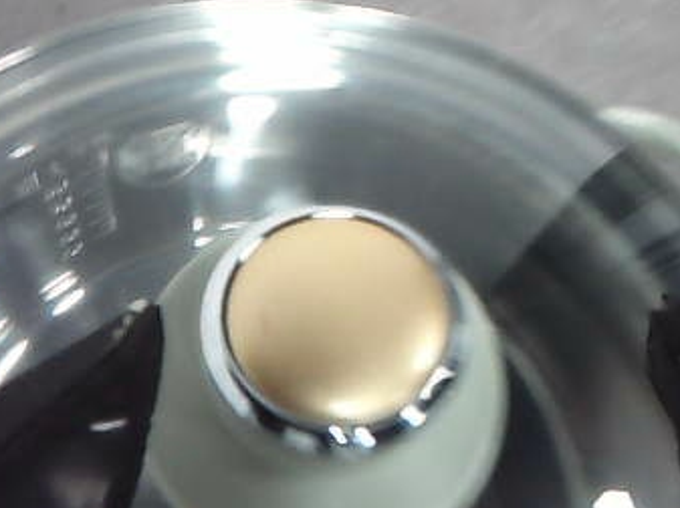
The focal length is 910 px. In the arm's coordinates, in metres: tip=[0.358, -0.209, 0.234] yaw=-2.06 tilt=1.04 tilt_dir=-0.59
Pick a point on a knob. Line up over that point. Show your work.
Knob: at (335, 365)
Spot straight below the gripper: (382, 404)
Gap right in the picture ≈ -0.009 m
Gap up in the picture ≈ 0.006 m
Picture right, in the arm's axes = (cos(yaw), sin(yaw)) = (cos(-2.06), sin(-2.06)) = (-0.470, -0.883)
Picture up, in the arm's axes = (-sin(yaw), cos(yaw)) = (0.883, -0.470)
Move = gap right * picture right + gap up * picture up = -0.009 * (-0.470, -0.883) + 0.006 * (0.883, -0.470) = (0.010, 0.005) m
New position = tip + move = (0.358, -0.209) + (0.010, 0.005) = (0.368, -0.204) m
Distance to move = sqrt(0.010^2 + 0.005^2) = 0.011 m
Already lined up (within 0.02 m)? 0.011 < 0.02, so yes
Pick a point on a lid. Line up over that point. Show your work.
Lid: at (51, 184)
Spot straight below the gripper: (382, 404)
Gap right in the picture ≈ -0.081 m
Gap up in the picture ≈ 0.082 m
Picture right, in the arm's axes = (cos(yaw), sin(yaw)) = (cos(-2.06), sin(-2.06)) = (-0.470, -0.883)
Picture up, in the arm's axes = (-sin(yaw), cos(yaw)) = (0.883, -0.470)
Move = gap right * picture right + gap up * picture up = -0.081 * (-0.470, -0.883) + 0.082 * (0.883, -0.470) = (0.110, 0.033) m
New position = tip + move = (0.358, -0.209) + (0.110, 0.033) = (0.468, -0.176) m
Distance to move = sqrt(0.110^2 + 0.033^2) = 0.115 m
Already lined up (within 0.02 m)? 0.115 >= 0.02, so no
